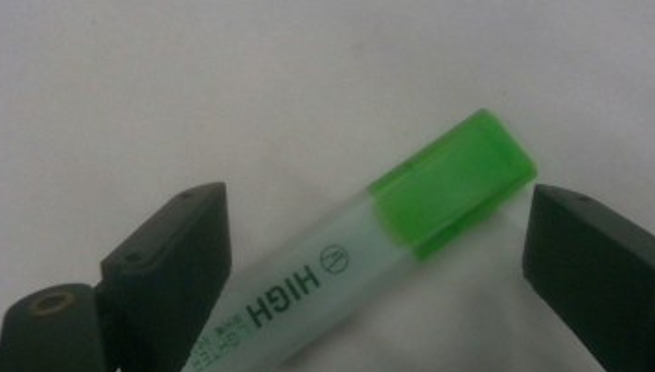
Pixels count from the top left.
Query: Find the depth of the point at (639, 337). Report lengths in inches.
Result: About 2.4 inches.
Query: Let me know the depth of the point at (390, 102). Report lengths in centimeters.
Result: About 12.3 centimeters.
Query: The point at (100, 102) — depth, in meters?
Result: About 0.133 meters.
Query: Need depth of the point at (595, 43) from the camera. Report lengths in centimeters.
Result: About 12.1 centimeters.
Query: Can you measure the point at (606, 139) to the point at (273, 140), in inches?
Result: About 3.9 inches.
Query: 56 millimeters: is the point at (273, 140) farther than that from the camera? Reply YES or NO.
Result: YES.
